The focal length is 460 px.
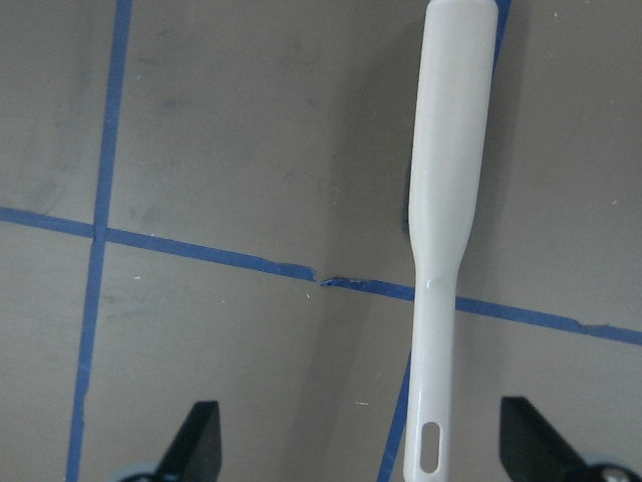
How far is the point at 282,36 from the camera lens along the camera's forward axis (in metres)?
0.298

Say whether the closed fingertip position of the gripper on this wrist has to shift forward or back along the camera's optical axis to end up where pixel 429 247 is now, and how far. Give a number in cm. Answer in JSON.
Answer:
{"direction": "forward", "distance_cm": 10.7}

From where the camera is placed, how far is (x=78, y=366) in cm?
34.6

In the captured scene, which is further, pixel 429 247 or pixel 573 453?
pixel 429 247

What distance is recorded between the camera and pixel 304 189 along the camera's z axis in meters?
0.316

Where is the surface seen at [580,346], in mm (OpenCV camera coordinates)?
(182, 78, 332)

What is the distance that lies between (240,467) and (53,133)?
279 millimetres

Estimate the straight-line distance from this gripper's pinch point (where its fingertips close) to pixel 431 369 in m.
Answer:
0.114

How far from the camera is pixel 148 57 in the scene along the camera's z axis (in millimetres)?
302

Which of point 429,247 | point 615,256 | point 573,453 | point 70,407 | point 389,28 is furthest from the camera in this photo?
point 70,407

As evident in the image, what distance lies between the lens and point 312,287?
0.330 metres

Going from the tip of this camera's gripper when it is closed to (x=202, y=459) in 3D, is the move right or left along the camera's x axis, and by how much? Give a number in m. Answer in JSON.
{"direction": "left", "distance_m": 0.044}

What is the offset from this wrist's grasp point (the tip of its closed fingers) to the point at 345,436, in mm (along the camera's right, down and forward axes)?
(3, 90, 192)

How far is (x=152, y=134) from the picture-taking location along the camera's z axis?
1.023 feet

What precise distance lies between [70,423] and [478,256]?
332 mm

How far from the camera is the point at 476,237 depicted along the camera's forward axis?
1.047ft

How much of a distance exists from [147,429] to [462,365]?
0.243 m

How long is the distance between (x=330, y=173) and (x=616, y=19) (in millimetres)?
204

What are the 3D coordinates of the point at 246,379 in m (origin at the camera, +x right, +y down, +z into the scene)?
(-0.060, 0.105, 0.345)

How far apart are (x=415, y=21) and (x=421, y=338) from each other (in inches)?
7.75

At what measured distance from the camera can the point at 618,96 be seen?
29.8 centimetres

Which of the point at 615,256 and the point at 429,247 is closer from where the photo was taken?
the point at 429,247

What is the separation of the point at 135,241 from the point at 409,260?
0.193 m

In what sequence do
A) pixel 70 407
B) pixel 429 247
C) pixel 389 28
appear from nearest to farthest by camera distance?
pixel 429 247 → pixel 389 28 → pixel 70 407

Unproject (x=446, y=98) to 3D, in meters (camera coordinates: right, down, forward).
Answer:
(0.065, -0.075, 0.252)

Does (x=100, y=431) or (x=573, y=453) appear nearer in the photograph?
(x=573, y=453)

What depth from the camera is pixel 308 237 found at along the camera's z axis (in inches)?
12.71
